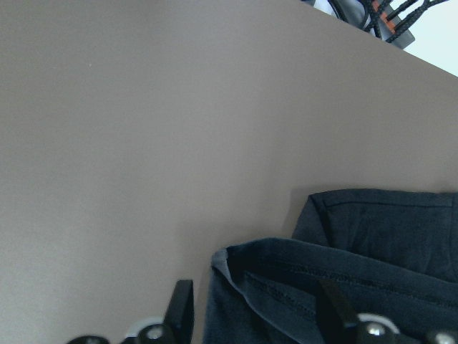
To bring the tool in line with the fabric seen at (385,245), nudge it right.
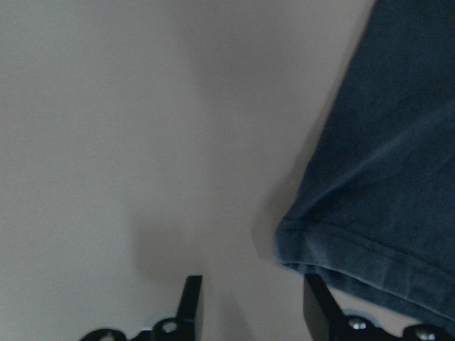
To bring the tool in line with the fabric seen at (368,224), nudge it right.
